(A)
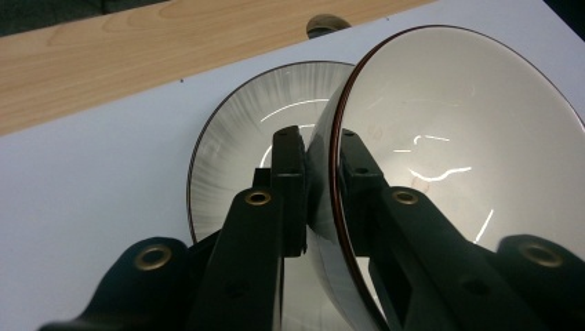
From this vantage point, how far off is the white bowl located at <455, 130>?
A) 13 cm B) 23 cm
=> A) 13 cm
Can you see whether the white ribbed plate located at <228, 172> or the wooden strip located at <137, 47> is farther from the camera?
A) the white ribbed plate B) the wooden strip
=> B) the wooden strip
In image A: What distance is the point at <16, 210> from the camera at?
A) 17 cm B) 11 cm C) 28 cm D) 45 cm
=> A) 17 cm
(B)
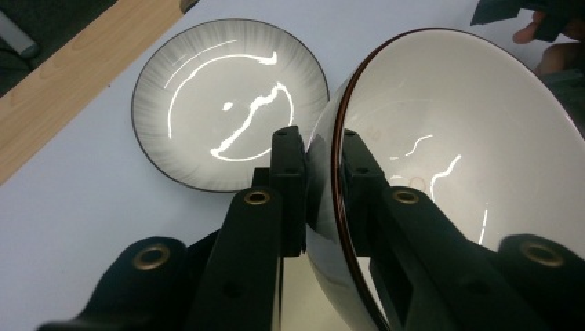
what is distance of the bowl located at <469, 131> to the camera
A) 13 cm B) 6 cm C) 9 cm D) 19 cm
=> A) 13 cm
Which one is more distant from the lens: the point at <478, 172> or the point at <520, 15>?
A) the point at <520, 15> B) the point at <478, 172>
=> A) the point at <520, 15>
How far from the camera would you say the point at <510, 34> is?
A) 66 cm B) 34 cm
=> B) 34 cm
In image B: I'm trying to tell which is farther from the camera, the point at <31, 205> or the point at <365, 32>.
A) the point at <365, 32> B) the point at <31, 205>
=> A) the point at <365, 32>
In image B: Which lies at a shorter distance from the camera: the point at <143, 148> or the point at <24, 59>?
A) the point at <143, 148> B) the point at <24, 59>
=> A) the point at <143, 148>
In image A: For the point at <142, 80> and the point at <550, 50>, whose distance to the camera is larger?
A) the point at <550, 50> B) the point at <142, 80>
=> A) the point at <550, 50>
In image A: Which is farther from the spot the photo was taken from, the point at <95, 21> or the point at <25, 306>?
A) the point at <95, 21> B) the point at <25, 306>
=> A) the point at <95, 21>
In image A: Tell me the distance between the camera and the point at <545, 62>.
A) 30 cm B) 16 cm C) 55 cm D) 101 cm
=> A) 30 cm
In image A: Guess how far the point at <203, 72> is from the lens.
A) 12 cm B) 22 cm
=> B) 22 cm
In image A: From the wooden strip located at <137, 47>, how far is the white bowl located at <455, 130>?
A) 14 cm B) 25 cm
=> B) 25 cm
